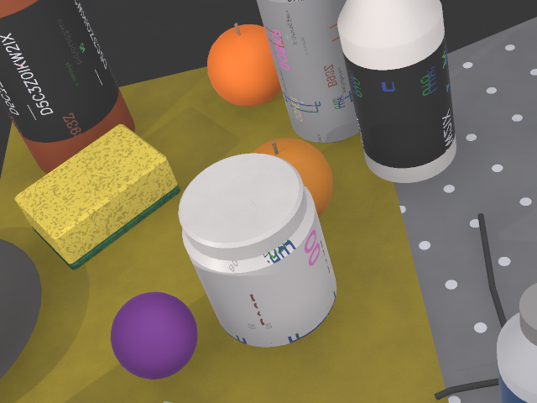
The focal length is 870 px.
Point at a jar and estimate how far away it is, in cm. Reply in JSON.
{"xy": [258, 248], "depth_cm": 48.4}
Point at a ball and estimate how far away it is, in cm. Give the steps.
Position in the image: (153, 335)
Opposite edges: (154, 292), (154, 379)
Apparent size = 379 − 292 = 87 px
Physical size ≈ 5.2 cm
Distance = focal length × physical size ÷ apparent size = 870 × 5.2 ÷ 87 = 52.0 cm
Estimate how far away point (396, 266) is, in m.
0.573
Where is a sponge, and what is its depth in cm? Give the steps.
Position in the image: (98, 195)
Opposite edges: (40, 236), (157, 150)
Apparent size = √((157 − 40)² + (236 − 150)²) = 145 px
Physical size ≈ 10.7 cm
Distance = focal length × physical size ÷ apparent size = 870 × 10.7 ÷ 145 = 64.2 cm
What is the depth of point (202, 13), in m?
2.136
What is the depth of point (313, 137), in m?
0.661
